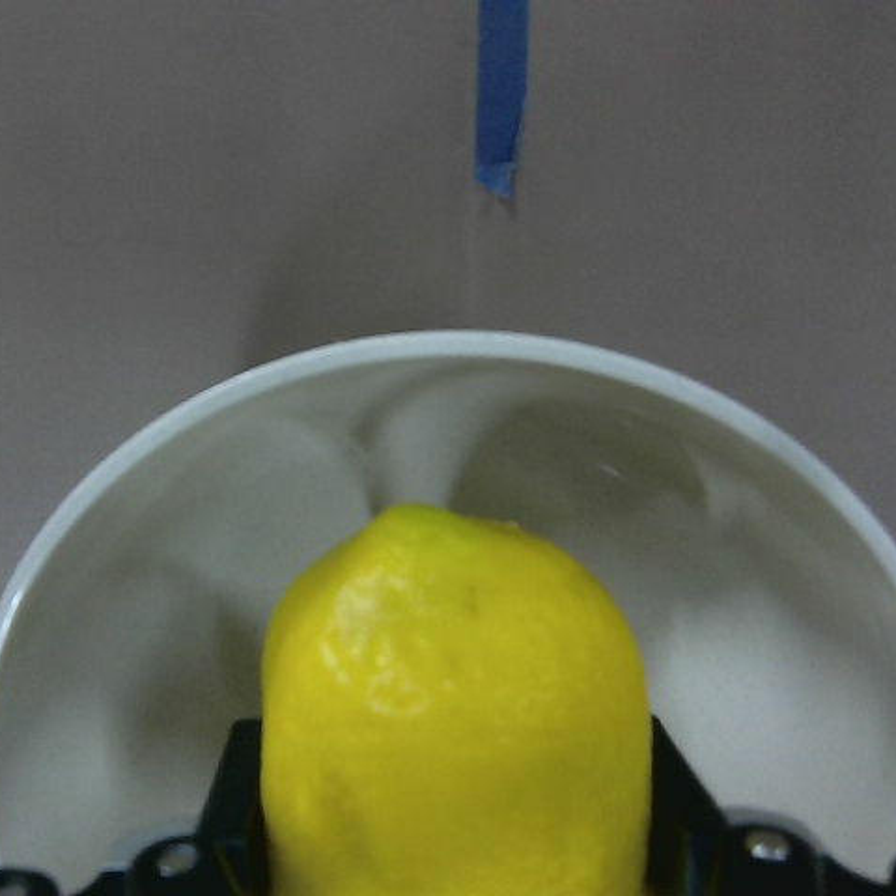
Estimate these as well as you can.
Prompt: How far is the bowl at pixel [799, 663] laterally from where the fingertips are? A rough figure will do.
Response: right: 74mm

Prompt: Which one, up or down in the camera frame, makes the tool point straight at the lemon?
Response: up

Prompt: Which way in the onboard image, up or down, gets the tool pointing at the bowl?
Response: up

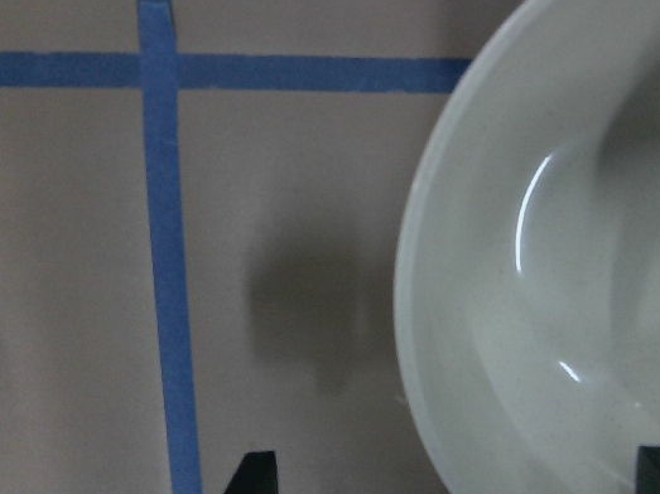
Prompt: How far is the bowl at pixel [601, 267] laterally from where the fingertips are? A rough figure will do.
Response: right: 49mm

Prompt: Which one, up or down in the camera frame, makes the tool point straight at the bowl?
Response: up

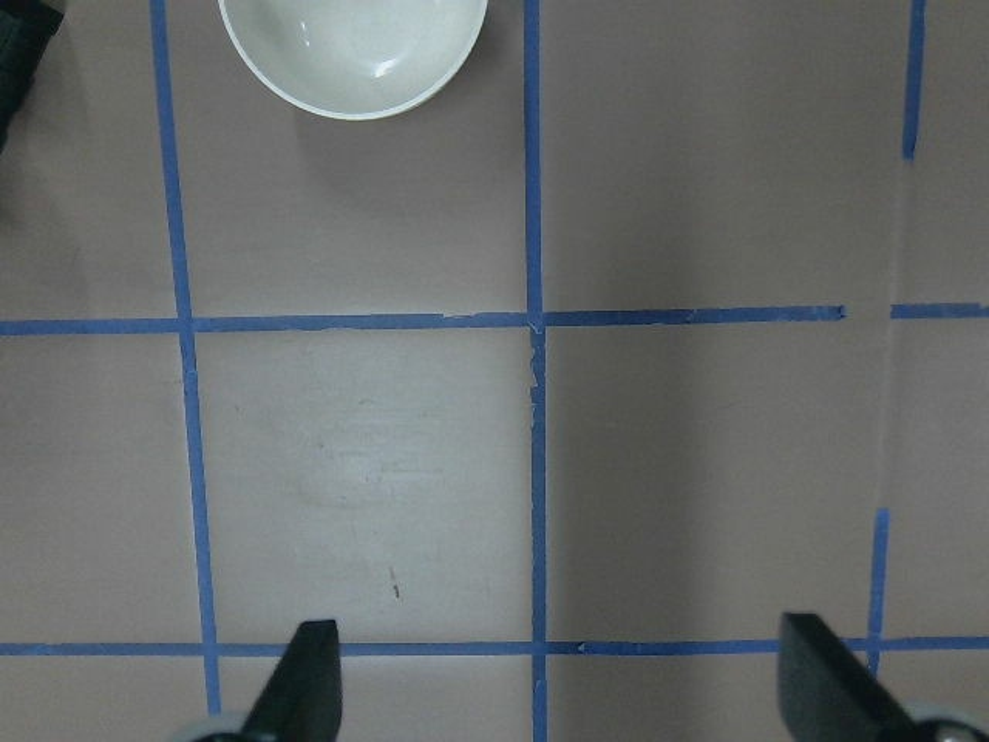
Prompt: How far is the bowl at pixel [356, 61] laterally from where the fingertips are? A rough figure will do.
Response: left: 108mm

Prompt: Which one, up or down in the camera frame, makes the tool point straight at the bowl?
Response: up

